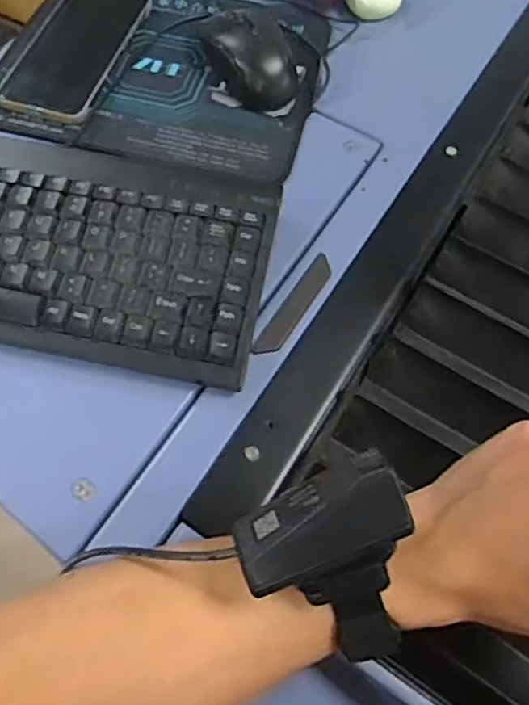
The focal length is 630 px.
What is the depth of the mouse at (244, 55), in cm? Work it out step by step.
Opposite edges: (227, 13), (282, 110)
Actual size ~ 8.9 cm
Apparent size = sqrt((282 - 227)**2 + (110 - 13)**2) = 112 px
Distance from the camera = focal length * actual size / apparent size = 630 * 8.9 / 112 = 50.1 cm
